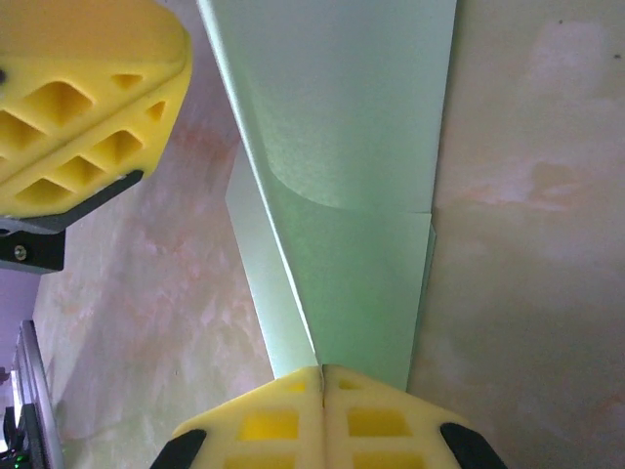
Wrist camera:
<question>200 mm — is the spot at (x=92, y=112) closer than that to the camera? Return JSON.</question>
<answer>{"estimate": true}</answer>
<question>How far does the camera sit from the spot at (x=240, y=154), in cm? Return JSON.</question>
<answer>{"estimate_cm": 16.3}</answer>
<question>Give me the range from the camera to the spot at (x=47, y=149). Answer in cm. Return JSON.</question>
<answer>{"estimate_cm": 8.6}</answer>
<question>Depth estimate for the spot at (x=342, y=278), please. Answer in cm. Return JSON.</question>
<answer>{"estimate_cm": 9.0}</answer>
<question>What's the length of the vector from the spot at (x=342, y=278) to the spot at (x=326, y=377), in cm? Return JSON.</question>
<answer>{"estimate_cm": 2.2}</answer>
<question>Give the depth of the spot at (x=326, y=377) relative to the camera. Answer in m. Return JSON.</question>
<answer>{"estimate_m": 0.083}</answer>
